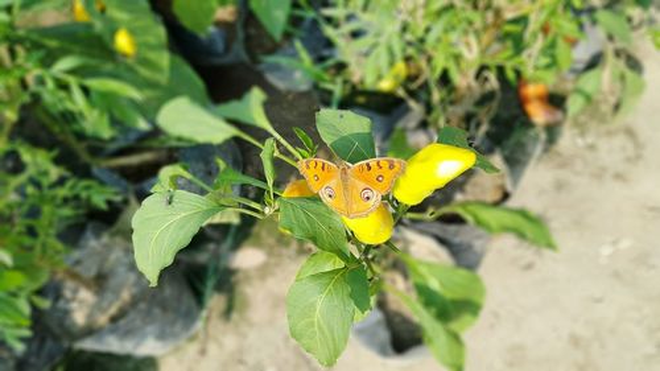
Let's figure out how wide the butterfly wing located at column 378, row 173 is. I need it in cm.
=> 2.0 centimeters.
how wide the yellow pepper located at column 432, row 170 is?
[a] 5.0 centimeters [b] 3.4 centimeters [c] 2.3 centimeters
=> c
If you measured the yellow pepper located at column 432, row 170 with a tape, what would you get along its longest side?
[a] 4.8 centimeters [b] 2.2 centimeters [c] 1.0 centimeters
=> a
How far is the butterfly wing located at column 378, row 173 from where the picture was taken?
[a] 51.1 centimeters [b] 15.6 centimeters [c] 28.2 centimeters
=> a
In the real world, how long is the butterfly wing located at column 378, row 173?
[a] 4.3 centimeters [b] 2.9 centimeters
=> b
